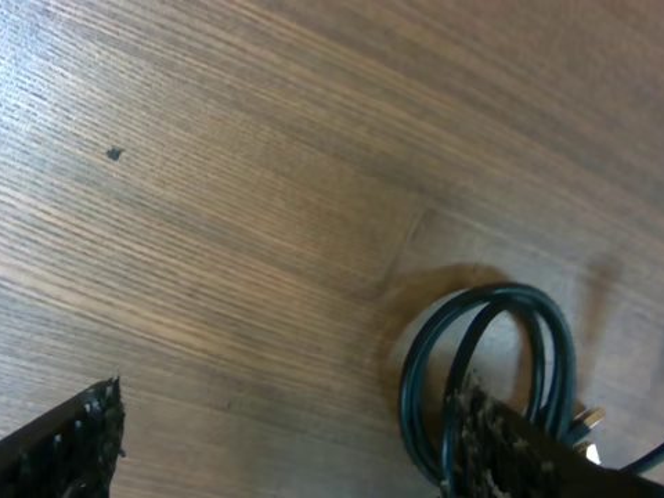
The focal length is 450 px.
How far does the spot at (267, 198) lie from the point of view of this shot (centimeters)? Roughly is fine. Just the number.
18

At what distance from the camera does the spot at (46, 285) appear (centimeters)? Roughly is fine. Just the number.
16

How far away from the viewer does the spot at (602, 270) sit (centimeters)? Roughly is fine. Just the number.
24

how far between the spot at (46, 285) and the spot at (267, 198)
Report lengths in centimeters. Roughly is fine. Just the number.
9

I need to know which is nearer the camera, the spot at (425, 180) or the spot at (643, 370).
spot at (425, 180)

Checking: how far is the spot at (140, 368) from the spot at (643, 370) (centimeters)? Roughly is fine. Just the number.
26

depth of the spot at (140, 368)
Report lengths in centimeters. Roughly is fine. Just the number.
18

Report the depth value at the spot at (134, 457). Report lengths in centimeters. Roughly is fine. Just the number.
19

